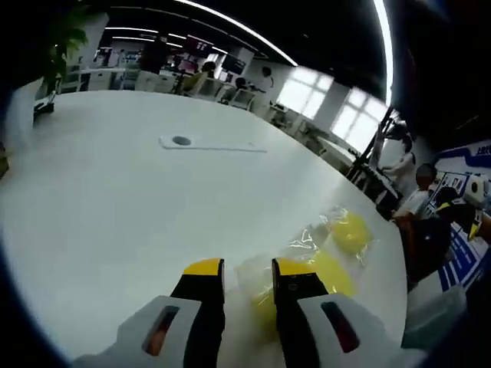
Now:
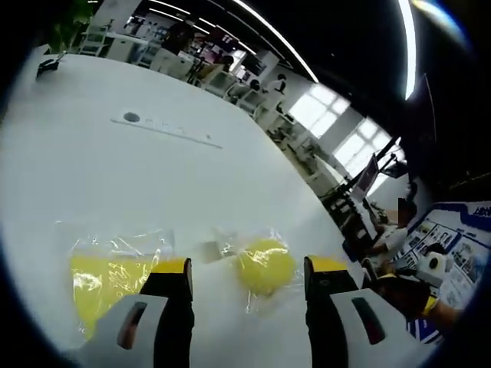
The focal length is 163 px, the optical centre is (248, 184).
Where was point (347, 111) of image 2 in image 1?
[332, 86]
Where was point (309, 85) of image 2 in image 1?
[289, 70]
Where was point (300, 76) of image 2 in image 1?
[278, 64]
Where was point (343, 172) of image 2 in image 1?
[345, 146]
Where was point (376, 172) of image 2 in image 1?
[382, 139]
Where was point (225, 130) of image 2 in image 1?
[255, 134]
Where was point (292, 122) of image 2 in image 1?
[283, 110]
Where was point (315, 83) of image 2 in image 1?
[295, 66]
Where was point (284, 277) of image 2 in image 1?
[366, 234]
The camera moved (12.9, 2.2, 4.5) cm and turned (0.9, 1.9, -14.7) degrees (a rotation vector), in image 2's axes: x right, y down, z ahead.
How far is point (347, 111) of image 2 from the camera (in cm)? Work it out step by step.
In image 1: (332, 86)
Lens distortion: too large to triangulate
Estimated depth ≈ 397.8 cm
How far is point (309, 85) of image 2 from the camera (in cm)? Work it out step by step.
In image 1: (289, 70)
Lens distortion: too large to triangulate
Estimated depth ≈ 472.6 cm
